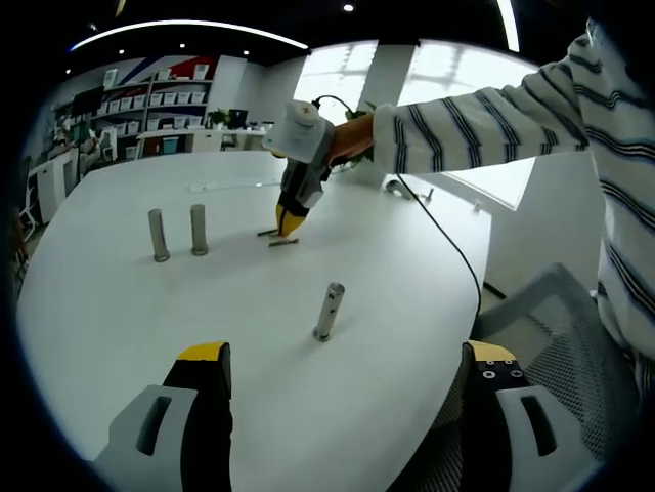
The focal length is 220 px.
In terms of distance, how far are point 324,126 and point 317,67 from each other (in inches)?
168.75

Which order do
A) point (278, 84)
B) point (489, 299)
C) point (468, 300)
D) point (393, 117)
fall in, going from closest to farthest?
point (393, 117)
point (468, 300)
point (489, 299)
point (278, 84)

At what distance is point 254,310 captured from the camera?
20.5 centimetres

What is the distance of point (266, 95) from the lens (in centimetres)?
396.6

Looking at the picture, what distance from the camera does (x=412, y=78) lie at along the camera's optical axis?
2034 mm

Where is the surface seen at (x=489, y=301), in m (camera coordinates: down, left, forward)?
(0.539, -1.553, 1.851)

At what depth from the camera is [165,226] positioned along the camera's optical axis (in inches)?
10.70

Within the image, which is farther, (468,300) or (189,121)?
(189,121)

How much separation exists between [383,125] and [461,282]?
313mm

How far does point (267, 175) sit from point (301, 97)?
3.87m

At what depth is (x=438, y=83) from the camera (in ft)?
6.11

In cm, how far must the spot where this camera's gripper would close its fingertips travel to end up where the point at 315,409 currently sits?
7.3

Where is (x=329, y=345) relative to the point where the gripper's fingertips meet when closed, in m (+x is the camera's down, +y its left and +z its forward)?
(0.033, 0.016, 0.079)

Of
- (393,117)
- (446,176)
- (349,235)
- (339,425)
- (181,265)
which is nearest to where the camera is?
(339,425)

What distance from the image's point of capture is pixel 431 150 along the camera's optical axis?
24.6 centimetres

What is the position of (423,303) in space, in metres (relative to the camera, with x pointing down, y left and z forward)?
(0.076, -0.115, 0.287)

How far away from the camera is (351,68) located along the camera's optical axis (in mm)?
2569

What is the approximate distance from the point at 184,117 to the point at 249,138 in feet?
6.46

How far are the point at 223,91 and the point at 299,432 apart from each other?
5.72 m

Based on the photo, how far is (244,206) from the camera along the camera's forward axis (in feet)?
1.33

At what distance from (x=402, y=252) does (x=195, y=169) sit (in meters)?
0.68

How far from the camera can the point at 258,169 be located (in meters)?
0.69

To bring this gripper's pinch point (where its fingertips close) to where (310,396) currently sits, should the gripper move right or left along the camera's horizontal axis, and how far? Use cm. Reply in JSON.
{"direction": "left", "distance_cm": 2.9}

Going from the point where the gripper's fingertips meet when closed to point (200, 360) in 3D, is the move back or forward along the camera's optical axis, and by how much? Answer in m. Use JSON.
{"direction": "back", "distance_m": 0.040}

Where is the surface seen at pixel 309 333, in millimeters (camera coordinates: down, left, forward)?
(82, 32, 201)

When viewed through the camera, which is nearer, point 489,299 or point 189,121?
point 489,299
